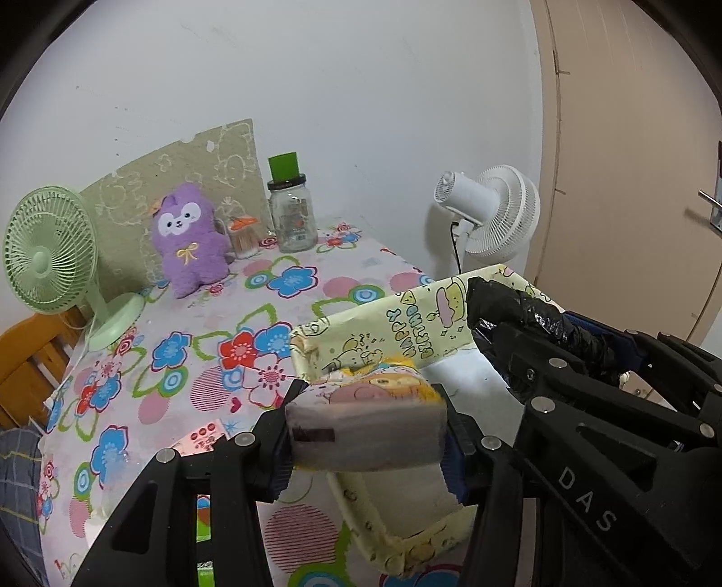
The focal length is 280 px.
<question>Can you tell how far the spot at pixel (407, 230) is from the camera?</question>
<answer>approximately 782 millimeters</answer>
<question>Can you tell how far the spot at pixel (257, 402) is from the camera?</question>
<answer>approximately 255 millimeters</answer>
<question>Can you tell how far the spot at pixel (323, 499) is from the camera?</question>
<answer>approximately 178 millimeters</answer>
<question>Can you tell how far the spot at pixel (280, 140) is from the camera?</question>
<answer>approximately 493 millimeters</answer>
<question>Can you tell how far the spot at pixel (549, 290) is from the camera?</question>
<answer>approximately 1057 millimeters</answer>
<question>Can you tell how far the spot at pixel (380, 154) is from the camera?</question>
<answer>approximately 615 millimeters</answer>
